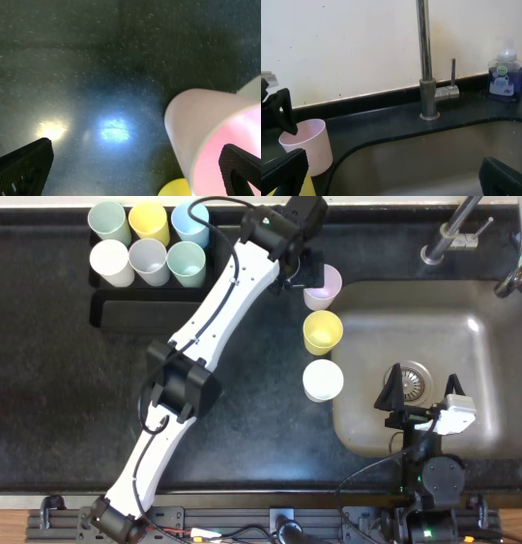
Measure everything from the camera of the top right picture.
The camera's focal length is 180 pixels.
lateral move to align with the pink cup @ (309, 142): Left: 0.144 m.
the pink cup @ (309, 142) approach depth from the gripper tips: 0.154 m.
